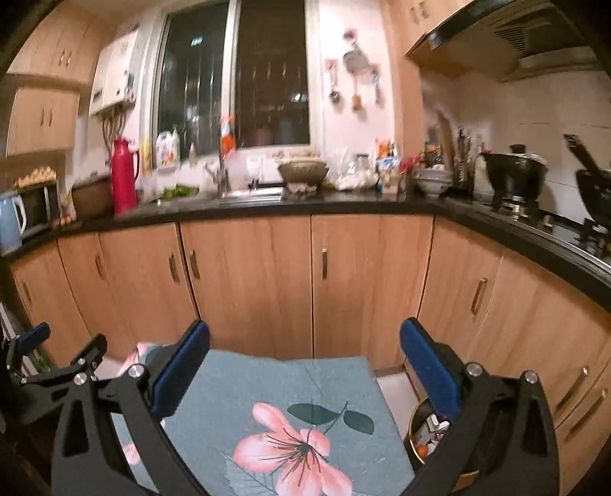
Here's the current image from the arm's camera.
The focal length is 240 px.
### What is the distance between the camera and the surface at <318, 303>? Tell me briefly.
The surface at <318, 303> sits about 788 millimetres away.

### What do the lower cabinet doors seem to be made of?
They seem to be made of wood or a wood-look board.

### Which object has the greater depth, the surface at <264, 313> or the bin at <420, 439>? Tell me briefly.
The surface at <264, 313> is the more distant one.

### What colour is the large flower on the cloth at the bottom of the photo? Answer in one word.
Pink

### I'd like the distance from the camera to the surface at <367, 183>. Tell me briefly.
About 975 millimetres.

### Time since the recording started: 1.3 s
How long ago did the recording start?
The recording started 1.3 seconds ago.

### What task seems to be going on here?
Unclear, possibly a kitchen chore

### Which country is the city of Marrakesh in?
Marrakesh is in Morocco.

